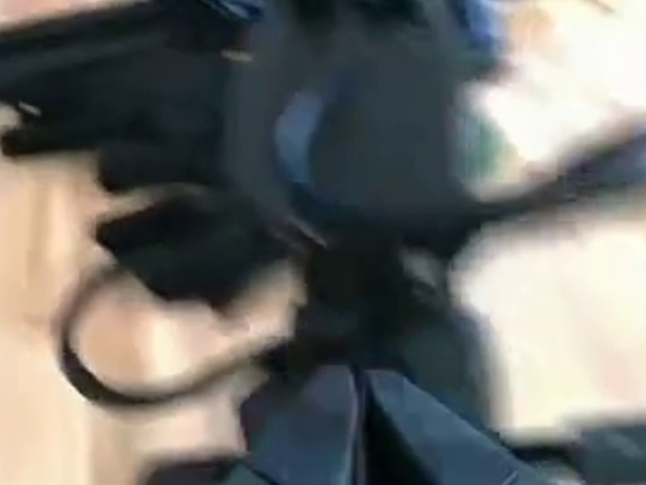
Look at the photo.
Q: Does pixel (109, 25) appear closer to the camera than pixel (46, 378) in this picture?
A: No
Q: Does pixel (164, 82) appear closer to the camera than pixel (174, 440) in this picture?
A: No
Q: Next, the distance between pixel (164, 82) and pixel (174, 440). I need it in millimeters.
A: It's about 249 millimeters.
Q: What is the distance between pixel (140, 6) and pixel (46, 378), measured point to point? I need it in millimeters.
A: Approximately 309 millimeters.
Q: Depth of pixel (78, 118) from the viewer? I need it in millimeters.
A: Around 494 millimeters.
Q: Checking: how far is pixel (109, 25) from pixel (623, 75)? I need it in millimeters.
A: The distance is about 357 millimeters.
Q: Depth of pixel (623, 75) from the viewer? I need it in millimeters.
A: Estimated at 518 millimeters.
